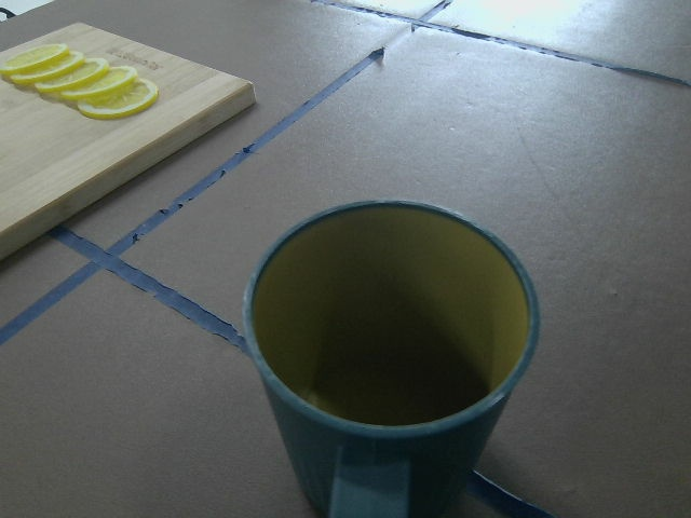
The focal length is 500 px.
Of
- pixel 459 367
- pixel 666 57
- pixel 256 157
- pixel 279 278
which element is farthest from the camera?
pixel 666 57

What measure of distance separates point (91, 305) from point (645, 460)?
269 millimetres

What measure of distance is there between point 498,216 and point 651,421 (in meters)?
0.138

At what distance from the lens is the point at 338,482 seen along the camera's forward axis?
4.58 inches

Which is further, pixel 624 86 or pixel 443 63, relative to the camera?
pixel 443 63

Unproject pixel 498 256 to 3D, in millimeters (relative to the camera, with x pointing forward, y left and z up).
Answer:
(157, -47, 2)

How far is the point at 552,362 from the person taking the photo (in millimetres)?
234

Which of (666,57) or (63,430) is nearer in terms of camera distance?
(63,430)

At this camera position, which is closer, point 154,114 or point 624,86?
point 154,114

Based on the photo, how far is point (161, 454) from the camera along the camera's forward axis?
20.9 centimetres

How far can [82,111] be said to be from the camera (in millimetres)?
371

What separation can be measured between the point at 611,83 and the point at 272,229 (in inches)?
12.30

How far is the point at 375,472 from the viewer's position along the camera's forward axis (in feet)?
0.389

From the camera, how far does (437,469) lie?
0.454 feet

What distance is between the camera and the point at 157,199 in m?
0.326

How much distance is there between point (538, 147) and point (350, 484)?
0.303 meters

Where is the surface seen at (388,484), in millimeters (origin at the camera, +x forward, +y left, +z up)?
(116, -10, -51)

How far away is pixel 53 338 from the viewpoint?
25.2cm

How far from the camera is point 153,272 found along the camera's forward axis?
281 mm

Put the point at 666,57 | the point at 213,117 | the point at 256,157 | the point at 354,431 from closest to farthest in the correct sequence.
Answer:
the point at 354,431 < the point at 256,157 < the point at 213,117 < the point at 666,57

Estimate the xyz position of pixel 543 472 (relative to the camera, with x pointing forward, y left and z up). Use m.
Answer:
(0.199, -0.078, -0.083)

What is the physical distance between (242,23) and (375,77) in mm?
184

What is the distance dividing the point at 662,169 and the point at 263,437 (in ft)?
0.996
